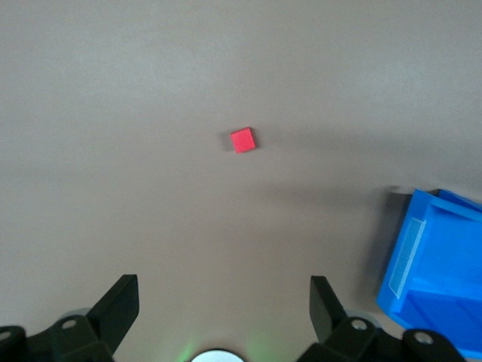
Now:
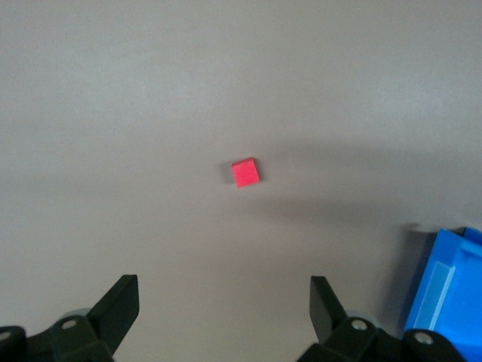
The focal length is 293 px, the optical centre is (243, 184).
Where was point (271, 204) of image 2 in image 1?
[266, 169]
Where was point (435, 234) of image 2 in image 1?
[411, 194]
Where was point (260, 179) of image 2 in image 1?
[256, 147]
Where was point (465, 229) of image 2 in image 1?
[439, 191]
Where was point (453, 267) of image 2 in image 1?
[424, 221]
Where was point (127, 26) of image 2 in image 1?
[135, 9]
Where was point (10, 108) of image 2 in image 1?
[33, 85]
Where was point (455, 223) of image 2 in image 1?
[431, 186]
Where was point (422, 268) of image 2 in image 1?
[400, 225]
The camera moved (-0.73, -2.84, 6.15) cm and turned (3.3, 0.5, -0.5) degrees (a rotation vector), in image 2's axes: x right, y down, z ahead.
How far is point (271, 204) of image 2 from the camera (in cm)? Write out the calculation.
In image 1: (266, 169)
Lens distortion: small
Corrected for the turn = (266, 169) rotated by (-3.3, -0.5, 0.5) degrees = (263, 186)
Disparity in y = 186 − 204 = -18 px
Pixels from centre = 186 − 184 = 2 px
Depth = (focal length × move down − pixels from centre × move ahead) / disparity = (293 × (-2.84) − 2 × 6.15) / (-18) = (-832.12 − 12.3) / (-18) = -844.42 / (-18) = 46.9 cm
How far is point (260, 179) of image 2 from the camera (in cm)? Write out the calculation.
In image 1: (256, 147)
Lens distortion: small
Corrected for the turn = (256, 147) rotated by (-3.3, -0.5, 0.5) degrees = (254, 164)
Disparity in y = 164 − 179 = -15 px
Pixels from centre = 164 − 184 = -20 px
Depth = (focal length × move down − pixels from centre × move ahead) / disparity = (293 × (-2.84) − (-20) × 6.15) / (-15) = (-832.12 − (-123)) / (-15) = -709.12 / (-15) = 47.3 cm
